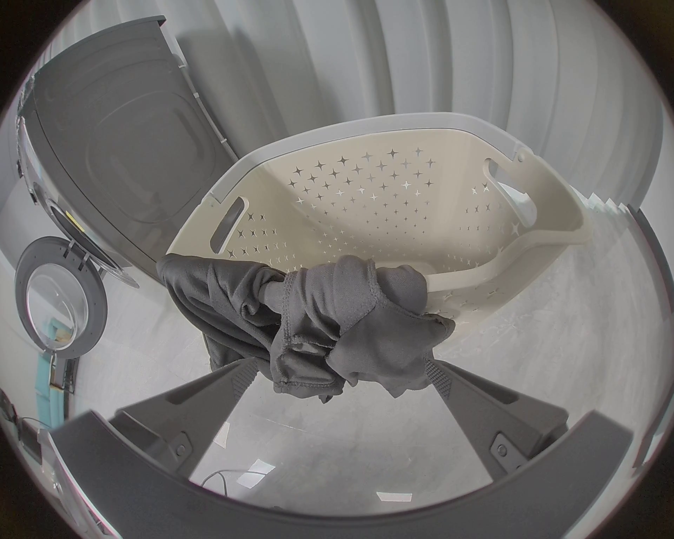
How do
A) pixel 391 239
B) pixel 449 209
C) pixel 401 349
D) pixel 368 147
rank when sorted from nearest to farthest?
pixel 401 349, pixel 368 147, pixel 449 209, pixel 391 239

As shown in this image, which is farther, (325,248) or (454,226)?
(325,248)

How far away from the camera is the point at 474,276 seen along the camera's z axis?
0.10 meters

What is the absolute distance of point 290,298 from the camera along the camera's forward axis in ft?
0.38

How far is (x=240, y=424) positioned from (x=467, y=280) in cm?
56.3

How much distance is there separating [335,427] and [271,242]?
0.40 metres

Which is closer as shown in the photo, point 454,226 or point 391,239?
point 454,226

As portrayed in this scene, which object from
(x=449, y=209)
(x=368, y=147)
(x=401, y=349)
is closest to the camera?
(x=401, y=349)

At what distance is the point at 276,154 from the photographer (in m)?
0.27

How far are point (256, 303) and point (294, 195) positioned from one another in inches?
10.81

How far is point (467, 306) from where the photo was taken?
145 mm

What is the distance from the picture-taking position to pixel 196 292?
121 millimetres

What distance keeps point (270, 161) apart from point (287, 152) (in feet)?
0.12

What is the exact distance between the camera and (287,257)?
15.34 inches

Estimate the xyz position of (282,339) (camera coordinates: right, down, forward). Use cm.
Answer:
(-4.2, 5.4, 13.1)

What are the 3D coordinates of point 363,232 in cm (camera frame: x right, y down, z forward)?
(5.8, -8.2, 41.0)

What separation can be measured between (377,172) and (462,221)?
0.566 feet

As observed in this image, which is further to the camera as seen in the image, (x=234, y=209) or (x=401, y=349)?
(x=234, y=209)

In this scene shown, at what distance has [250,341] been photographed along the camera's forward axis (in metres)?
0.17

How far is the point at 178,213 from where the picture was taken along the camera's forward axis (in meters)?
0.31

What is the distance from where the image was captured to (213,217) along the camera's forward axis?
216 mm

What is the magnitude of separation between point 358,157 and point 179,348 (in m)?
0.83

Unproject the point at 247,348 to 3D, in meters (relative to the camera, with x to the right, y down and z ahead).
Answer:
(-0.094, 0.084, 0.170)
